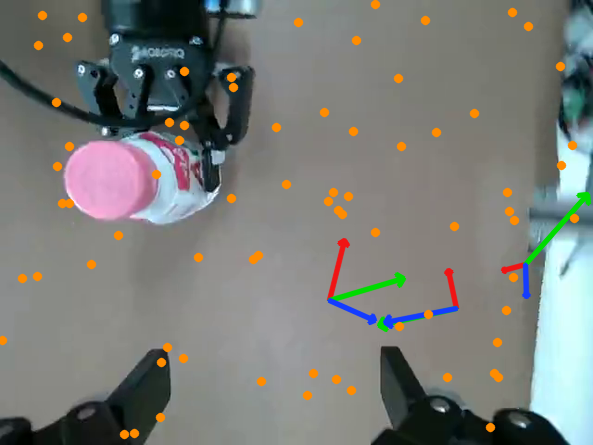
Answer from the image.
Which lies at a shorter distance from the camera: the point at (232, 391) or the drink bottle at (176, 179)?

the drink bottle at (176, 179)

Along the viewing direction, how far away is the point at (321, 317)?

42.9 cm

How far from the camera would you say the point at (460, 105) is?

43.3 cm

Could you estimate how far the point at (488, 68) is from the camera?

43.3 cm

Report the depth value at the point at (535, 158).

45.7 cm

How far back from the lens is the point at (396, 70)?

41.5 cm

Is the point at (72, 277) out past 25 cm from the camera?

yes

